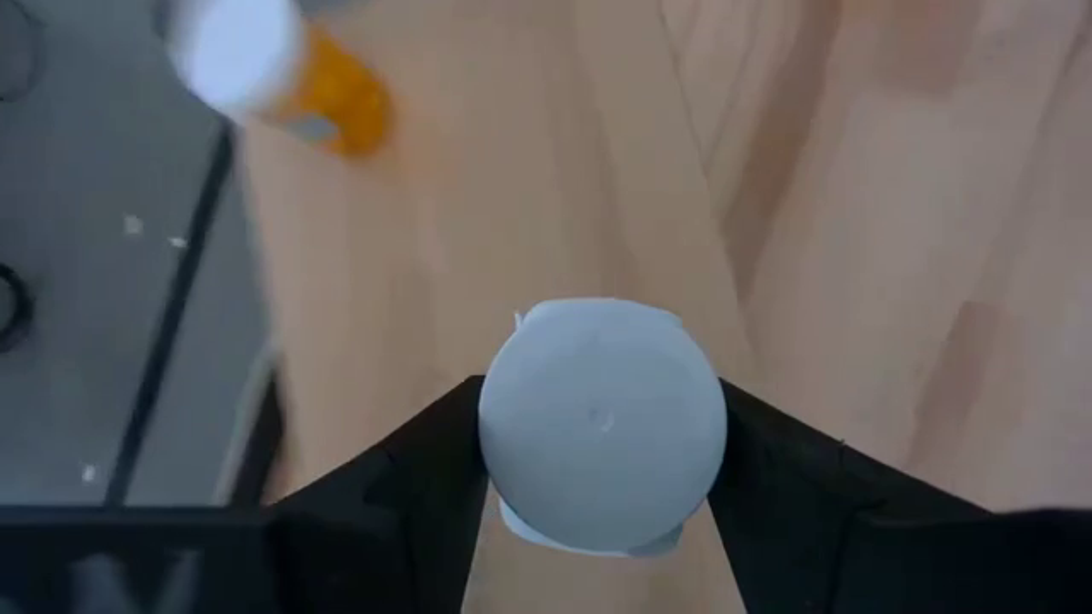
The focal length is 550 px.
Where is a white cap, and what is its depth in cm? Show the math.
Pixel: (601, 406)
Endpoints: (603, 299), (603, 553)
Size in pixels = 553 - 299 = 254 px
True size ~ 3.8 cm
Distance from the camera = focal length * true size / size in pixels = 550 * 3.8 / 254 = 8.2 cm
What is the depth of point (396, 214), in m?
0.23
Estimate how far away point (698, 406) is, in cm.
8.3
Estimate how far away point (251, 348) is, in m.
1.44
